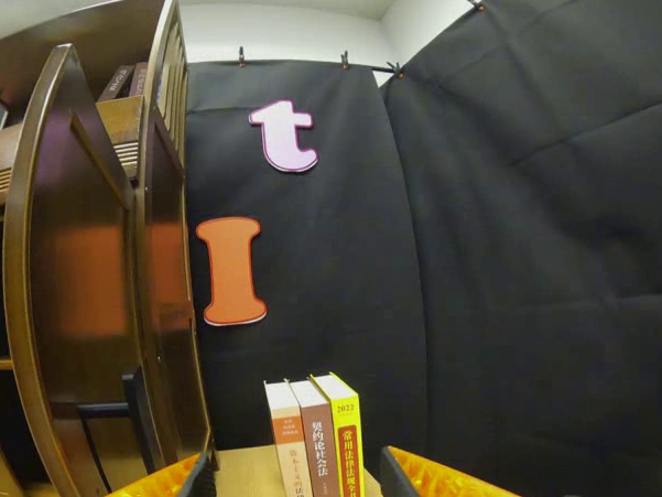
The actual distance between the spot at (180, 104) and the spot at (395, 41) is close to 1.87m.
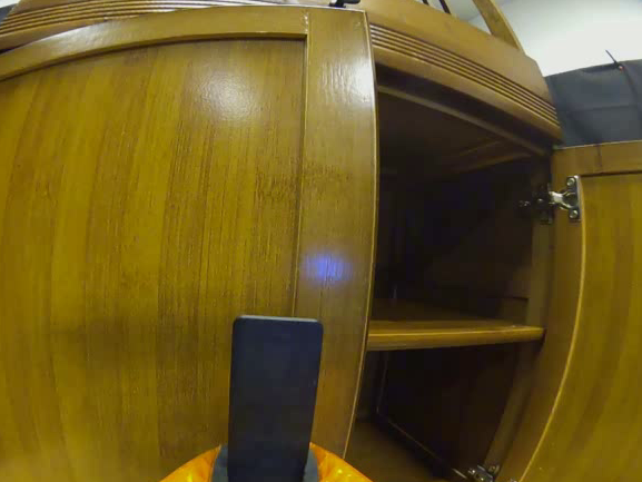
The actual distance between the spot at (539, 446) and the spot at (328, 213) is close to 0.38m.
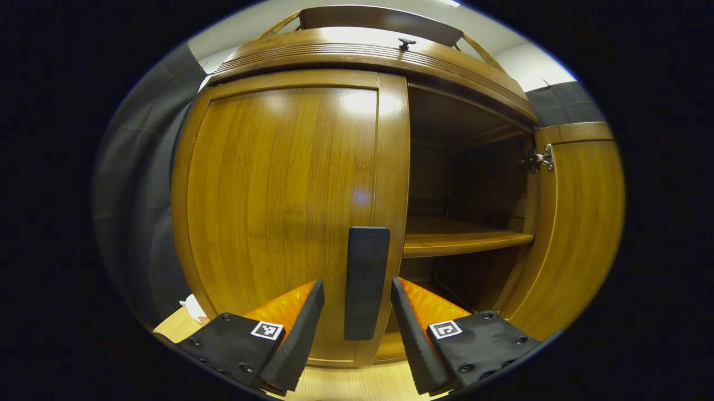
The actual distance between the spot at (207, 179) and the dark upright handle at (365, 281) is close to 0.20m.
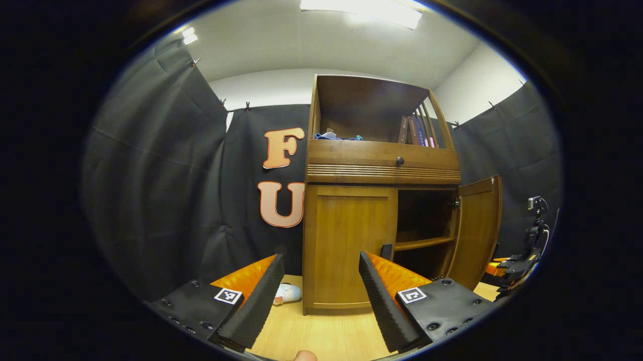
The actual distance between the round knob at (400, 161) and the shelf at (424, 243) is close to 0.33m.
